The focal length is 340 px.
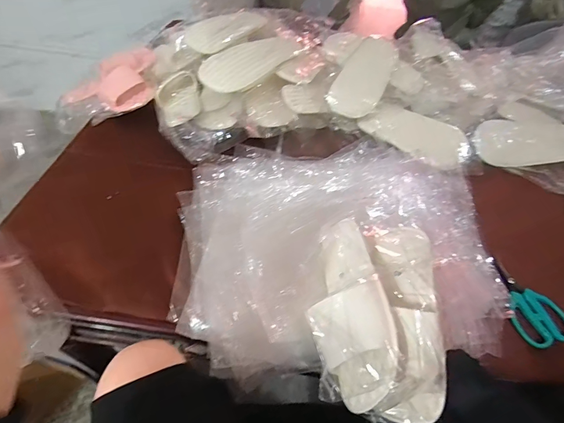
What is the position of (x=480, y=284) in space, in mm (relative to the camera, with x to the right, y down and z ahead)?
(307, 113, 516)

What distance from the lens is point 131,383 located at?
0.367m

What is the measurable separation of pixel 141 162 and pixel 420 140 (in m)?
0.565

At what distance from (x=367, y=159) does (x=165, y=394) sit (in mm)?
476

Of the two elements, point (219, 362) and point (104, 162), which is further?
point (104, 162)

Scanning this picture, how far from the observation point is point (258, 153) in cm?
58.9

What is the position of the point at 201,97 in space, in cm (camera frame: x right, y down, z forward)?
(-17.5, -24.9, 73.2)

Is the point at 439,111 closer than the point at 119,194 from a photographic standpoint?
No

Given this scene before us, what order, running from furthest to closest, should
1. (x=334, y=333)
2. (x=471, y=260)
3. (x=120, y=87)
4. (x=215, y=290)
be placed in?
(x=120, y=87) → (x=471, y=260) → (x=215, y=290) → (x=334, y=333)

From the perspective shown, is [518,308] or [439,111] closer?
[518,308]

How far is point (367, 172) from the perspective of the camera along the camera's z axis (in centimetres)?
59.0

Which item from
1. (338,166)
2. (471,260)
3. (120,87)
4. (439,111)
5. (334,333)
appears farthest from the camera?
(120,87)

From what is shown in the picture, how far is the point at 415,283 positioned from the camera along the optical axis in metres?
0.458

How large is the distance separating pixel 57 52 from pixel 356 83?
5.422 ft

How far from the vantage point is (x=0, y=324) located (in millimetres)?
193

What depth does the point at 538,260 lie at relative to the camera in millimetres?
655

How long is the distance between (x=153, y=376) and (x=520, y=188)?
2.343 ft

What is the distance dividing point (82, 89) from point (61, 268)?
49.3 centimetres

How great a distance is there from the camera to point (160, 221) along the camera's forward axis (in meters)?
0.565

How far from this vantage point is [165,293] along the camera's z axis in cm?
49.8

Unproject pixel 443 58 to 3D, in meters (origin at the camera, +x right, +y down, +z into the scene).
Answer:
(0.378, -0.358, 0.782)

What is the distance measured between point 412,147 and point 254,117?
1.073 ft

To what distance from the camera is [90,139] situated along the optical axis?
2.334 feet
